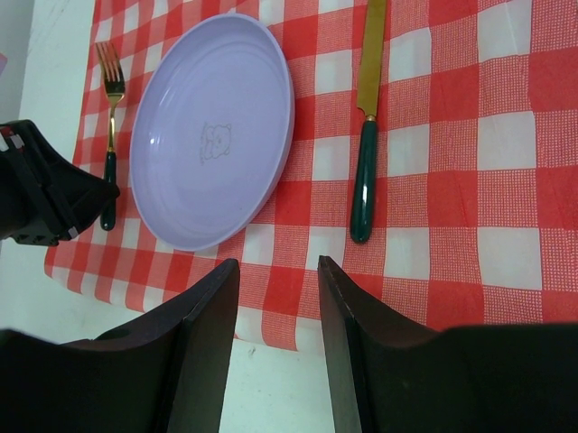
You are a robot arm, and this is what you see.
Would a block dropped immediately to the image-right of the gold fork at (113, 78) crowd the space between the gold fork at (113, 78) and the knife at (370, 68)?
Yes
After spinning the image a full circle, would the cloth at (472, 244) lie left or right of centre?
Right
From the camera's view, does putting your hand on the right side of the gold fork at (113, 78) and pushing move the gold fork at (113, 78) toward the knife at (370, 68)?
No
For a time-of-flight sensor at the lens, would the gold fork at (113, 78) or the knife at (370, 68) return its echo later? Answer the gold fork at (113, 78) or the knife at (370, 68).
The gold fork
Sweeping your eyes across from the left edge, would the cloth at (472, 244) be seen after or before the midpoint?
After
